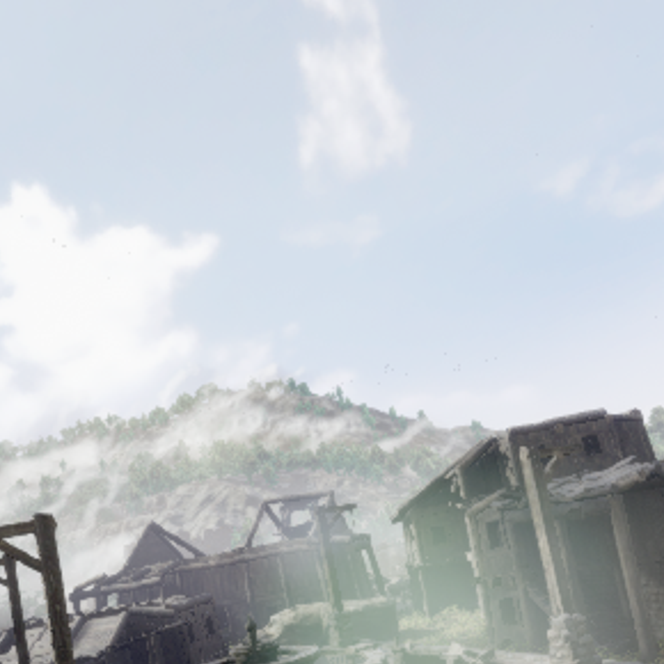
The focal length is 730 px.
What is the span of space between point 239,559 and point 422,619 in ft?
41.8

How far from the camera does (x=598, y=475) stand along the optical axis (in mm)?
23968

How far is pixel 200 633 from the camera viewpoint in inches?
1301

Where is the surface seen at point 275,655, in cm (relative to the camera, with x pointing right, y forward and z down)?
(-134, 1638, 788)

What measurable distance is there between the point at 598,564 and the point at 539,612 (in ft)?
8.47

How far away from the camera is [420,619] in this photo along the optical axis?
117ft

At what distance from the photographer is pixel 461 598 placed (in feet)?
137

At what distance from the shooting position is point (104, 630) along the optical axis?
30.6 metres

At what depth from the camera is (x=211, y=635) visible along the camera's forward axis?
33.9 meters

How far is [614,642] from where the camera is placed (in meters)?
22.7

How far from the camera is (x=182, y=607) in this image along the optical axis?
32055mm

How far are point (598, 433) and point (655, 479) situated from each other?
12.4 meters

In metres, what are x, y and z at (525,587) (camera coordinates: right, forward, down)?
(6.67, 24.96, 9.07)

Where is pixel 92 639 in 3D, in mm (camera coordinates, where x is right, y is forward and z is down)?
(-10841, 30149, 14039)

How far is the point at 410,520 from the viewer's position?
41.0m
